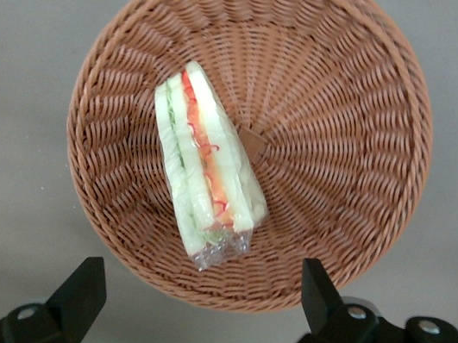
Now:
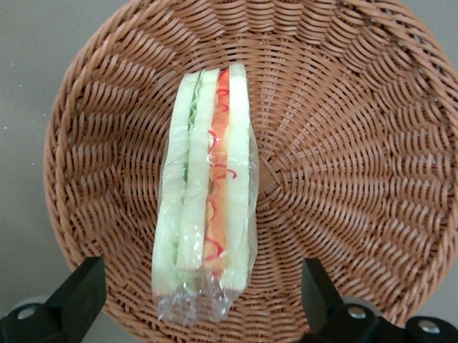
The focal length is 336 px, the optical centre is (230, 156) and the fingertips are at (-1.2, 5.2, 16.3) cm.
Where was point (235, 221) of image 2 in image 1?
[228, 180]
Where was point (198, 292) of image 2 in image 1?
[220, 241]
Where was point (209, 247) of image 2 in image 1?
[217, 207]
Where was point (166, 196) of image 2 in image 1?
[172, 184]
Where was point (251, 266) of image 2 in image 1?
[256, 211]
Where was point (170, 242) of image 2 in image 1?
[187, 215]
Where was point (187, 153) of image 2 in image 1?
[177, 146]
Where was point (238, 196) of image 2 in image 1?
[225, 161]
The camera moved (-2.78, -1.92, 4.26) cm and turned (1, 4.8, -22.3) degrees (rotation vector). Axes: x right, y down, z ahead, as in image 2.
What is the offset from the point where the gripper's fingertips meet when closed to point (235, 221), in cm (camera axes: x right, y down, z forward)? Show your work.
Same point in image 1: (228, 180)
Lens distortion: small
Without the rotation = (228, 180) rotated by (-1, -4.8, 22.3) degrees = (190, 178)
Parallax in x = 190 - 235 = -45 px
Pixels from centre = 190 - 230 = -40 px
Depth = (focal length * move right - pixels from centre * move ahead) / parallax = (336 * (-2.78) - (-40) * 4.26) / (-45) = (-934.08 - (-170.4)) / (-45) = -763.68 / (-45) = 17.0 cm
Right of the camera = (x - centre x) * depth / focal length = (235 - 230) * 17.0 / 336 = 0.3 cm
Down from the camera = (y - centre y) * depth / focal length = (221 - 156) * 17.0 / 336 = 3.3 cm
From the fingertips = (right, down, depth) - fingertips = (0.3, 3.3, 17.0) - (-1.2, 5.2, 16.3) = (1.5, -1.9, 0.7) cm
Would closing now pinch that exact spot? maybe
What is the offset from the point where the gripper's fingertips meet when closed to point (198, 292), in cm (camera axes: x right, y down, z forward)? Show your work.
Same point in image 1: (220, 241)
Lens distortion: small
Without the rotation = (220, 241) rotated by (-1, -4.8, 22.3) degrees = (159, 232)
Parallax in y = 232 - 292 = -60 px
Pixels from centre = 232 - 156 = 76 px
Depth = (focal length * move down - pixels from centre * move ahead) / parallax = (336 * (-1.92) - 76 * 4.26) / (-60) = (-645.12 - 323.76) / (-60) = -968.88 / (-60) = 16.1 cm
Right of the camera = (x - centre x) * depth / focal length = (198 - 230) * 16.1 / 336 = -1.5 cm
Down from the camera = (y - centre y) * depth / focal length = (292 - 156) * 16.1 / 336 = 6.5 cm
From the fingertips = (right, down, depth) - fingertips = (-1.5, 6.5, 16.1) - (-1.2, 5.2, 16.3) = (-0.3, 1.3, -0.2) cm
Would closing now pinch that exact spot? maybe
